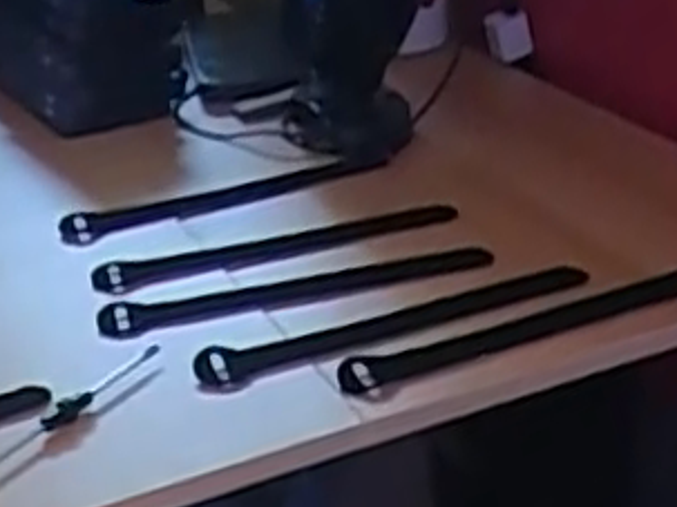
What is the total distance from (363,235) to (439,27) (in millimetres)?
528

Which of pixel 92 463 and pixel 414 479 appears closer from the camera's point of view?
pixel 92 463

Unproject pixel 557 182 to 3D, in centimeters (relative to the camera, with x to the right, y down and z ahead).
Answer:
(13.7, -4.5, 83.2)

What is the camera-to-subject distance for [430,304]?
0.67 meters

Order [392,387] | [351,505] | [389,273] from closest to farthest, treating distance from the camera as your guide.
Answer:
[392,387], [389,273], [351,505]

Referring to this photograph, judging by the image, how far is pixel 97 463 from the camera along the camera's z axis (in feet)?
1.77

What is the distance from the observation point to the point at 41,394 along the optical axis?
586mm

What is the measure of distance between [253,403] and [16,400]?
0.10 meters

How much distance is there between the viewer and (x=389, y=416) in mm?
568

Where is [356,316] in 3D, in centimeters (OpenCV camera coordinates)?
(0.9, 3.1, 65.6)

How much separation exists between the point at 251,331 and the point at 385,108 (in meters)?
0.37

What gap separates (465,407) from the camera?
1.926 ft

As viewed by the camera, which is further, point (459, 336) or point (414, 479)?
point (414, 479)

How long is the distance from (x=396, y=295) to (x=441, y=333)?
45 millimetres

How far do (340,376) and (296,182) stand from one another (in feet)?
0.86

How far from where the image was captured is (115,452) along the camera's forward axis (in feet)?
1.80

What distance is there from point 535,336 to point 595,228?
19.3 centimetres

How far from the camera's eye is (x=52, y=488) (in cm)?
52.4

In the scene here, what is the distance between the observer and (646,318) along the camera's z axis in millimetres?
661

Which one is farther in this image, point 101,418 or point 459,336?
point 459,336

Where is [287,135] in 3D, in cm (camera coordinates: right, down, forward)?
(-3.6, -8.3, 92.8)

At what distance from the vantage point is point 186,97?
1018 millimetres

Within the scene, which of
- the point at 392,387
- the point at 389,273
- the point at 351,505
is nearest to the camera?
the point at 392,387
